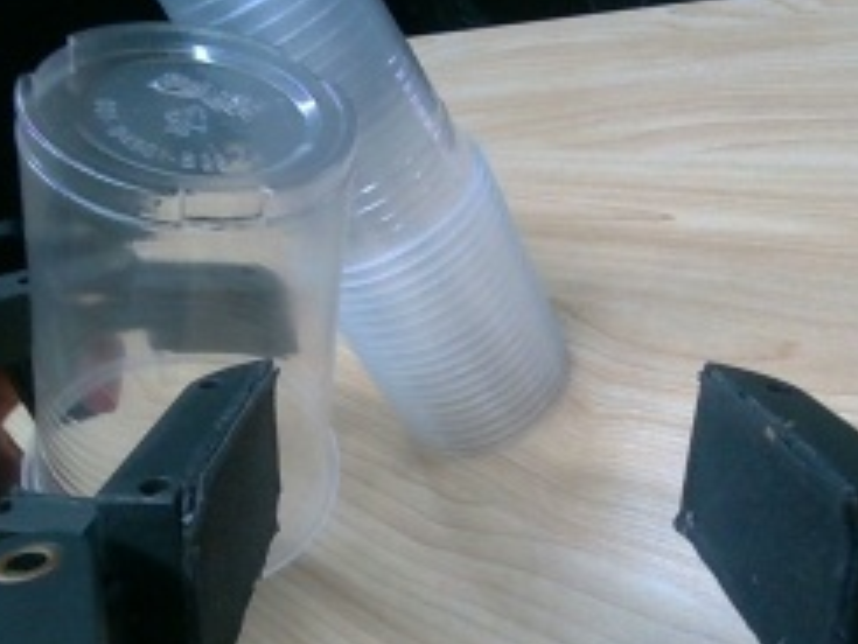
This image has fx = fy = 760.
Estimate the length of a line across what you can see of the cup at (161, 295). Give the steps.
True size: about 5.3 cm
Edge pixels: (31, 290), (339, 304)
Size in the image = sqrt((339 - 31)^2 + (304 - 290)^2) = 308 px
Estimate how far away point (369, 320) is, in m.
0.240
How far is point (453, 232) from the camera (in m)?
0.222
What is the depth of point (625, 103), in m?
0.401
